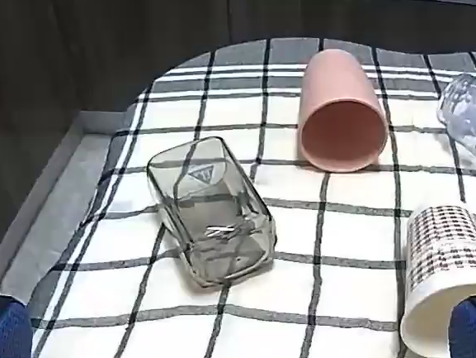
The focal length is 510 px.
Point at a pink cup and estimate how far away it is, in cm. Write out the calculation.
Pixel: (339, 126)
Edge pixels: (343, 50), (343, 172)
Span in pixels = 172 - 50 = 122 px
Actual span: about 11.3 cm
Distance from the camera = focal length * actual span / span in pixels = 510 * 11.3 / 122 = 47.2 cm
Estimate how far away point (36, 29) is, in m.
0.963
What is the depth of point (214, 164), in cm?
42.6
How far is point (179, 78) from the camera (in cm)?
55.7
